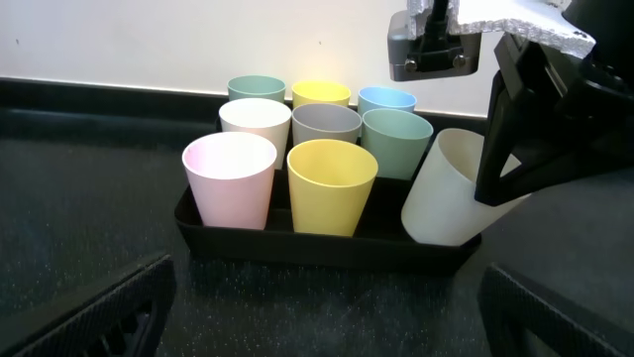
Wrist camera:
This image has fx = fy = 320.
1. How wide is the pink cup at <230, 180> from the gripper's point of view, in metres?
0.068 metres.
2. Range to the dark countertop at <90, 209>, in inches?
12.6 inches.
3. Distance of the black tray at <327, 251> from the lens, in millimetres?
259 millimetres.
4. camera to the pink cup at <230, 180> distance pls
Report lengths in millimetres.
239 millimetres.
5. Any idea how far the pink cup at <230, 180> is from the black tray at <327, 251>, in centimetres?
9.5 centimetres.
